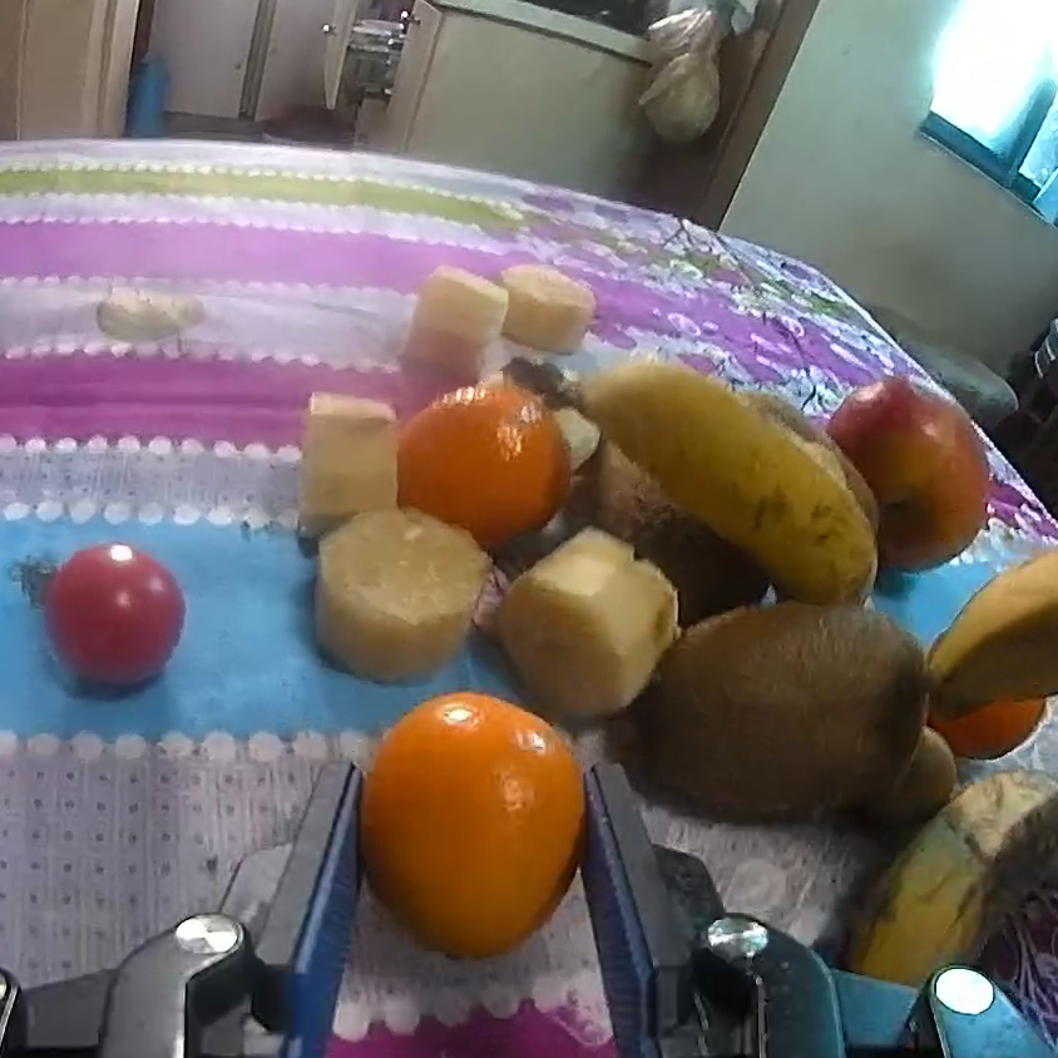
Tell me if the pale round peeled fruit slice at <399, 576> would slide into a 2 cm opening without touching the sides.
no
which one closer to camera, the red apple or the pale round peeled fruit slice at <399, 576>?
the pale round peeled fruit slice
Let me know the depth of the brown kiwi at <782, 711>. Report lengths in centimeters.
14.1 cm
